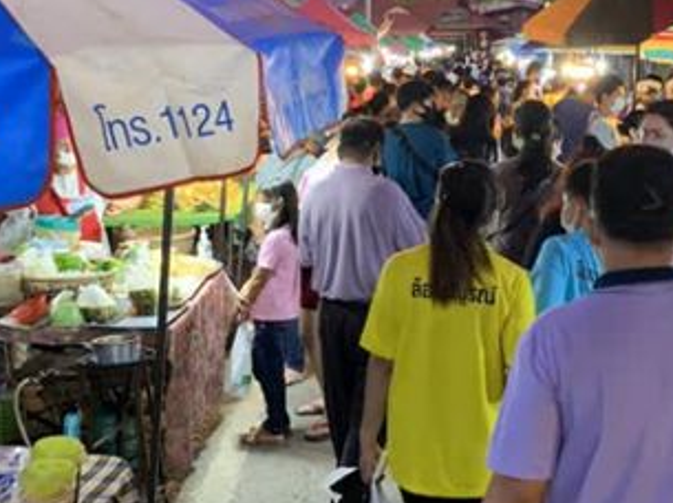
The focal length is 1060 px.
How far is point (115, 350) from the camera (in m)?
5.539
